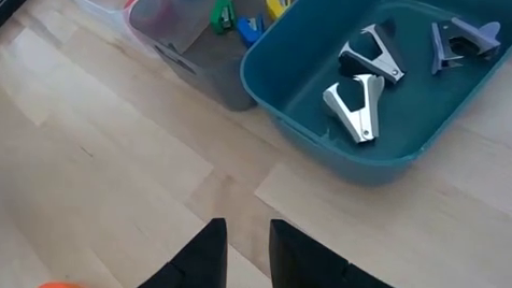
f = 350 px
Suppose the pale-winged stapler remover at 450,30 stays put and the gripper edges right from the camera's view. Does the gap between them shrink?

Yes.

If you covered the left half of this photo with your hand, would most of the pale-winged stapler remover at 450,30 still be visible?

Yes.

